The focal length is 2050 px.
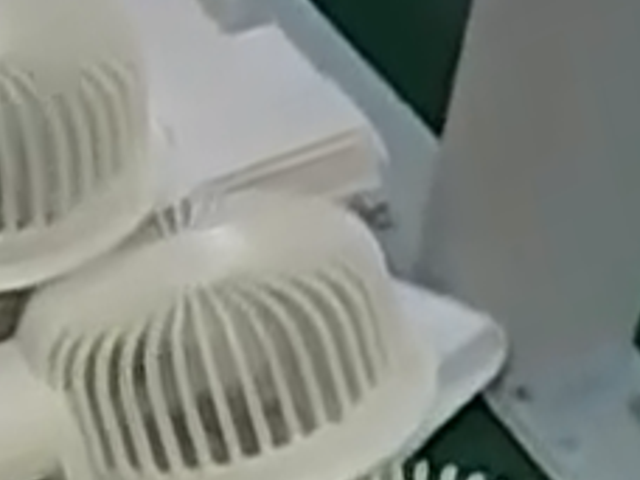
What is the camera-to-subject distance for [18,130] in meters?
0.433

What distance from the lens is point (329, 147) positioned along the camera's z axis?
0.503 meters

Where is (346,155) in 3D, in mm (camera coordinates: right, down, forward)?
(6, -21, 507)

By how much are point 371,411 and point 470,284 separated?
0.080 metres

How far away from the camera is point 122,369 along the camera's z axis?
42.1 cm

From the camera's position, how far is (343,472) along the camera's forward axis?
1.384 feet

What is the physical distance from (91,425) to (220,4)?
14.2cm

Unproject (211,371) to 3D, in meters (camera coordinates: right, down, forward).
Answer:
(-0.023, 0.028, 0.435)

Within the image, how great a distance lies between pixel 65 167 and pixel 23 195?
0.43 inches

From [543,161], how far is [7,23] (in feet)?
0.408

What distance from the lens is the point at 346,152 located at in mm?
506

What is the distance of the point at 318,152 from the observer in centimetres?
50.2

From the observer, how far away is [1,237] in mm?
442

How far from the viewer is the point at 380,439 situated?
0.424 metres

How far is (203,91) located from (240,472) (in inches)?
4.73

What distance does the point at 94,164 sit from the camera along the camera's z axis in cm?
44.5

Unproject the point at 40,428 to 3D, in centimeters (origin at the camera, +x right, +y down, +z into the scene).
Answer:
(-5.8, 3.9, 42.6)
